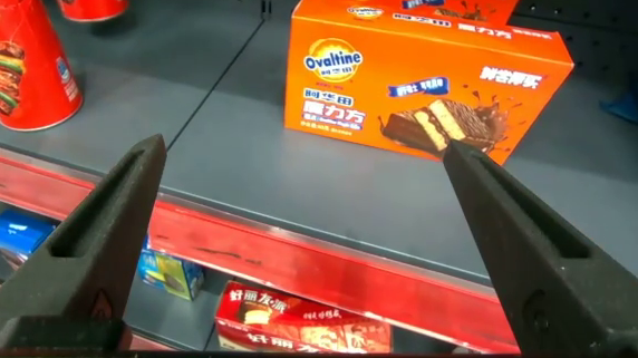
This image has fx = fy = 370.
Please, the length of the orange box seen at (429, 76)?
17.2 cm.
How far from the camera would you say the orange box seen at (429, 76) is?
24.4 cm.
